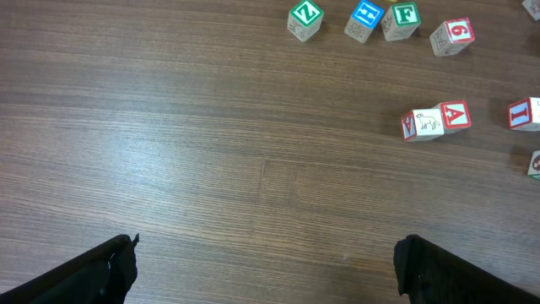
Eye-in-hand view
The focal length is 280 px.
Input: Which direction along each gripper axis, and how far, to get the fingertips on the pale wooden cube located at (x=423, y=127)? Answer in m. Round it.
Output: Move the gripper 0.16 meters to the right, 0.03 meters down and 0.20 meters forward.
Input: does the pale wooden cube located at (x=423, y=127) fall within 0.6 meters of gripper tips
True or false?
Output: True
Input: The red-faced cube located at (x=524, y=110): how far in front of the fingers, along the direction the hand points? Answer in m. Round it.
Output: Approx. 0.22 meters.
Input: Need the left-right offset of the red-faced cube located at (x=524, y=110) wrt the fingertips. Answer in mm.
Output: Roughly 280 millimeters to the right.
